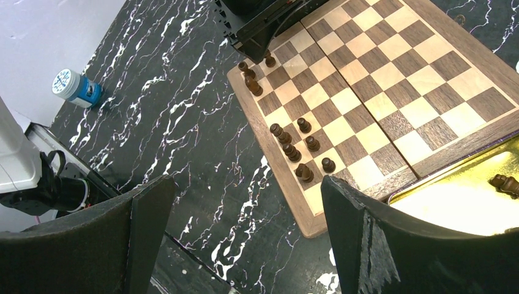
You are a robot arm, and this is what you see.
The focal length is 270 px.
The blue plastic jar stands 0.07 m high.
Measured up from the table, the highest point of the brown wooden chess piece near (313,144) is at 0.05 m.
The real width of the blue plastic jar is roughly 0.06 m.
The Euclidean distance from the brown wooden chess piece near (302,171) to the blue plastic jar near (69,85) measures 0.53 m.
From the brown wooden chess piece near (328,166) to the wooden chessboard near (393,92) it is 0.12 m.
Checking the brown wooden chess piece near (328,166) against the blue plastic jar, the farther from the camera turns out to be the blue plastic jar.
